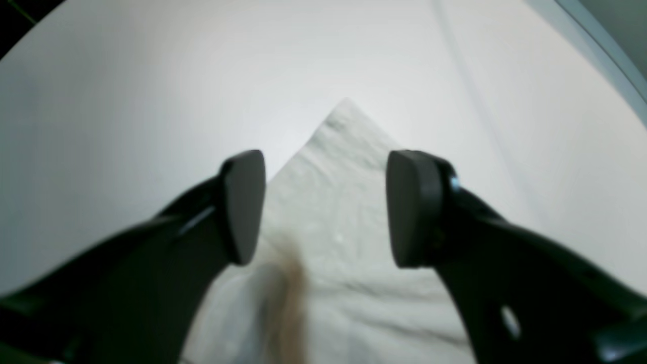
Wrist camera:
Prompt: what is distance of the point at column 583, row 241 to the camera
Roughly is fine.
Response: 27 cm

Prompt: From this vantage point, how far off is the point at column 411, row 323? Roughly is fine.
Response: 20 cm

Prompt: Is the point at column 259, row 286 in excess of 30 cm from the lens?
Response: no

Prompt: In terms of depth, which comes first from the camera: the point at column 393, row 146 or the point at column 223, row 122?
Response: the point at column 223, row 122

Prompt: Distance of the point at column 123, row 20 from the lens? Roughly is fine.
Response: 21 cm

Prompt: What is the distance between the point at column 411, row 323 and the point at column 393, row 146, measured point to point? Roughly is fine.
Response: 14 cm

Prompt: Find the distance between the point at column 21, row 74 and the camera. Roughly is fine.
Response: 18 cm

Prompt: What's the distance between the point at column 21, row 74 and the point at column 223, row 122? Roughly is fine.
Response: 13 cm

